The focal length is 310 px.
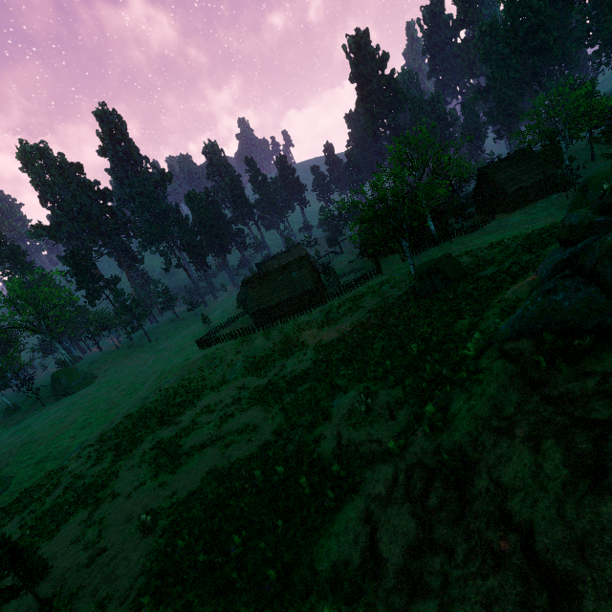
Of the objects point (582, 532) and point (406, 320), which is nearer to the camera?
point (582, 532)

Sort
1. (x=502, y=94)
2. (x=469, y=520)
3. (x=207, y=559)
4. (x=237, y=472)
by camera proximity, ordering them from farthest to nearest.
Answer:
(x=502, y=94) → (x=237, y=472) → (x=207, y=559) → (x=469, y=520)

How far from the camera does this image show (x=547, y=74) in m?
79.8

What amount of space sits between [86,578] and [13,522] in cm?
1586

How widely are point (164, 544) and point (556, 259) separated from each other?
52.9ft

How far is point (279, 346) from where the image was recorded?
33.2 m

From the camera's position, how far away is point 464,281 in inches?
826

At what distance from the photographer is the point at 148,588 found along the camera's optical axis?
998 centimetres

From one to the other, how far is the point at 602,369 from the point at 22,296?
77.1 m

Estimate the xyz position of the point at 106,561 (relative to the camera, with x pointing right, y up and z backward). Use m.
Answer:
(-8.35, -10.72, -12.82)

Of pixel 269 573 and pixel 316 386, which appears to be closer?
pixel 269 573

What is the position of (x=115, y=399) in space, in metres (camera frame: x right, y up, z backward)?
(-26.54, -12.97, -42.56)

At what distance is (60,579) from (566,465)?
63.0 ft

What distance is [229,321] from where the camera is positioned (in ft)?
200

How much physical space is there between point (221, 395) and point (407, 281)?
72.8ft

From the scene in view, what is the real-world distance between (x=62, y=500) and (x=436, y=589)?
85.8 ft

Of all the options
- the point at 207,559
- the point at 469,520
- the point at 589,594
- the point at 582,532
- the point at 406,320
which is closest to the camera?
the point at 589,594

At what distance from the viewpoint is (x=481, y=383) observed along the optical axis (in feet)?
22.2

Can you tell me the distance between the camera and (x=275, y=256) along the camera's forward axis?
7225 cm

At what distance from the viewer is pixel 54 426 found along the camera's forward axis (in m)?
41.6

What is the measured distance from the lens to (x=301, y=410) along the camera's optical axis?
53.5ft

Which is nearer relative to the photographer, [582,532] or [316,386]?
[582,532]

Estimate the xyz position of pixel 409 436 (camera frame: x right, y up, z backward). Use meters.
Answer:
(2.98, -3.75, -8.79)
